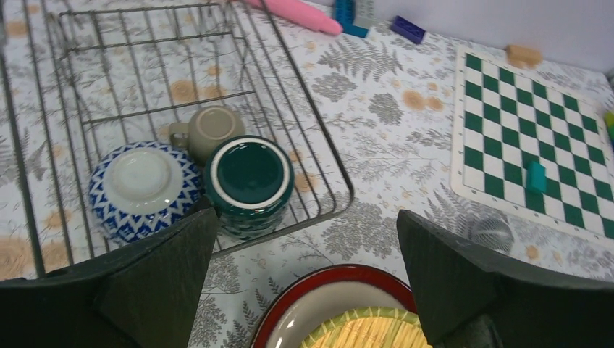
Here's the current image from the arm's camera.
To close up the packing gap between the gripper and the dark teal glazed mug, which direction should the dark teal glazed mug be pushed, as seen from the camera, right or left? Answer: right
If the arm reached for the image centre instead of the blue-white bowl at pixel (145,185), which way would it be off from the blue-white bowl at pixel (145,185), left or right? Answer: right
Suppose the picture is rotated 270 degrees clockwise. Is the blue-white bowl at pixel (145,185) then in the top or bottom half? Answer: bottom
